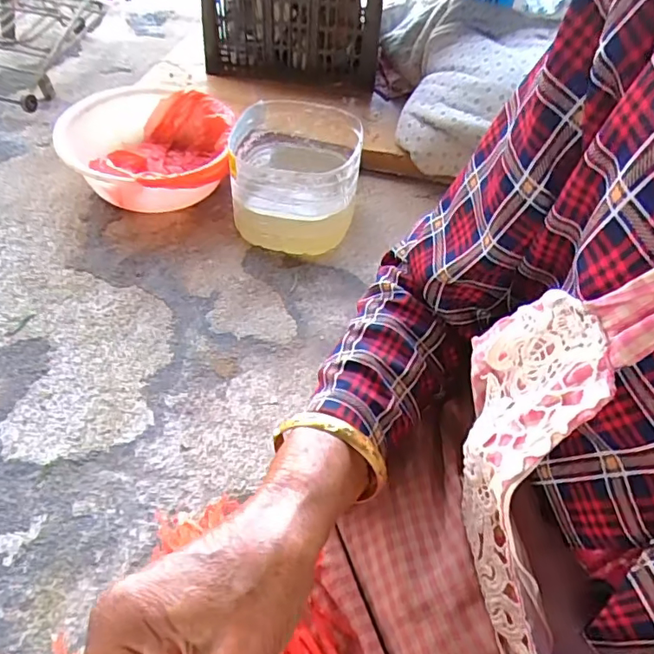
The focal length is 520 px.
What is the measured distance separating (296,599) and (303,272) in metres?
0.855

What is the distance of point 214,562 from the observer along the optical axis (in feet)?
0.677

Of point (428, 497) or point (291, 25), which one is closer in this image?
point (428, 497)

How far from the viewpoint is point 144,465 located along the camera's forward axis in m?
0.767

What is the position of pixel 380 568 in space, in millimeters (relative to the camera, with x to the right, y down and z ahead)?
(32, 142, 308)

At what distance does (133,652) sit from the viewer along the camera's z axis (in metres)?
0.188

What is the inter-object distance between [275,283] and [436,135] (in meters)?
0.477

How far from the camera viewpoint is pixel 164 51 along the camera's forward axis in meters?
1.667

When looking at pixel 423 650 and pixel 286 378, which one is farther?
pixel 286 378

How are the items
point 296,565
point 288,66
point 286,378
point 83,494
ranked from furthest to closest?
point 288,66 → point 286,378 → point 83,494 → point 296,565

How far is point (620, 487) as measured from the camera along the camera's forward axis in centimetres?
22.4

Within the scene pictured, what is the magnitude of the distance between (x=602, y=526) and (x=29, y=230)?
113.5 centimetres

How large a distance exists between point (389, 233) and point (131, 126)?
2.152 ft

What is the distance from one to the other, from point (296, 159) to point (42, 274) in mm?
550

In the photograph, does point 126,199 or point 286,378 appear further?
point 126,199

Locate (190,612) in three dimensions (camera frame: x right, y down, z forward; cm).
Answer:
(-5.1, 10.6, 19.4)

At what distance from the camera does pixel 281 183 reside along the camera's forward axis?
92.9cm

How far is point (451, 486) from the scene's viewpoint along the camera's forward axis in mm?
319

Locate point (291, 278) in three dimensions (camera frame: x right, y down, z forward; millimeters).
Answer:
(-69, -95, 1022)

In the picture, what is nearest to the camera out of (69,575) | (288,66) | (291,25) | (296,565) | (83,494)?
(296,565)

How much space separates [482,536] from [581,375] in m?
0.118

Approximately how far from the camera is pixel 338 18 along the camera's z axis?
4.148ft

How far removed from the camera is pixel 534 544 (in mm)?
280
